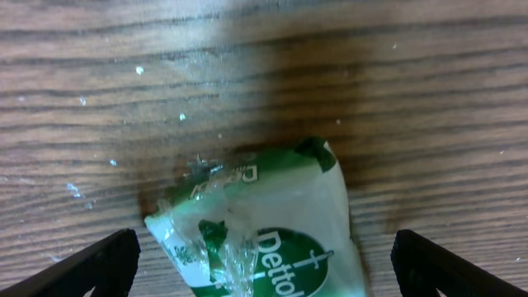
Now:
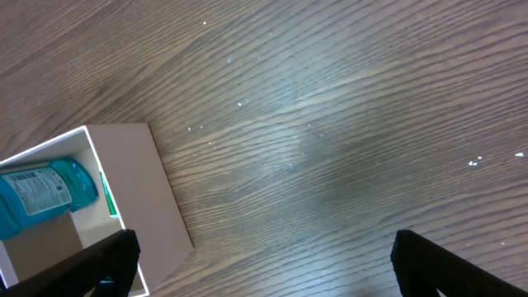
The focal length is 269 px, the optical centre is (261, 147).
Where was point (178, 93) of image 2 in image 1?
out of view
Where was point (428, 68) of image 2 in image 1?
out of view
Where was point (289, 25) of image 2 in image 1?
out of view
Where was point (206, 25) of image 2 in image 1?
out of view
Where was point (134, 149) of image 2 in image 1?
out of view
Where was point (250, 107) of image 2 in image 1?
out of view
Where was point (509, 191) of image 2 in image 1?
out of view
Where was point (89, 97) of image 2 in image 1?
out of view
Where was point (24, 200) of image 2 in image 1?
out of view
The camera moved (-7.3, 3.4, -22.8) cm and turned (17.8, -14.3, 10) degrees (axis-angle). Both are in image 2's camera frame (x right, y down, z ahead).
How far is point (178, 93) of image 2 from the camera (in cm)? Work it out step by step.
Same point in image 1: out of view, so can't triangulate
Depth by eye ≈ 35.0 cm
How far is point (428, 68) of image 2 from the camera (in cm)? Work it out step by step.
Same point in image 1: out of view, so can't triangulate
Depth by eye ≈ 28.4 cm
